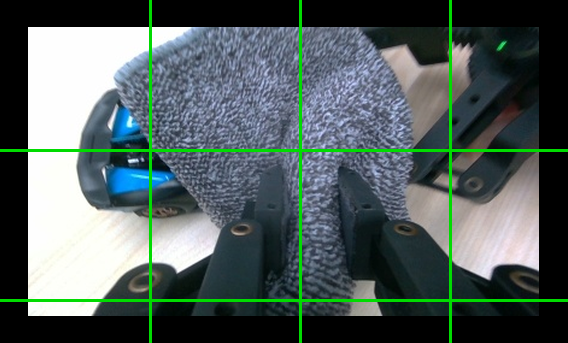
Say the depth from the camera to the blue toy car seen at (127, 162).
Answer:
12.7 cm
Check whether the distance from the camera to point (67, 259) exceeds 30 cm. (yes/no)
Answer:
no
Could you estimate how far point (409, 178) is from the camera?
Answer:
9.3 cm
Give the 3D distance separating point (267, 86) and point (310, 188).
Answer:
4.5 cm
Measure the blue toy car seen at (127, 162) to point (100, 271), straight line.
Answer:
5.9 cm
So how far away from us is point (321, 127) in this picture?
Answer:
9.3 cm
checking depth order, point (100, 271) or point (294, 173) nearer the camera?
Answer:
point (294, 173)
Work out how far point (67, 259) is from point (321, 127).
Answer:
14.6 cm
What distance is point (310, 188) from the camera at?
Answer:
8.8 cm
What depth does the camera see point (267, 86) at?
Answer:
10.3 cm
